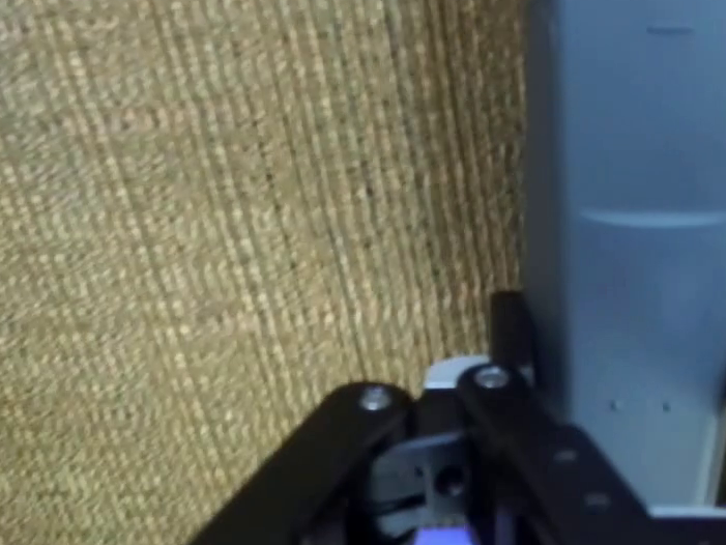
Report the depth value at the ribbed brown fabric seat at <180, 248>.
18.1 centimetres

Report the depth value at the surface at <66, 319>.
19.7 centimetres

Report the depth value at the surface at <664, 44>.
10.6 centimetres

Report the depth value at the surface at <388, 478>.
11.4 centimetres

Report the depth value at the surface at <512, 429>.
10.3 centimetres

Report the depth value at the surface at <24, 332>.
20.1 centimetres

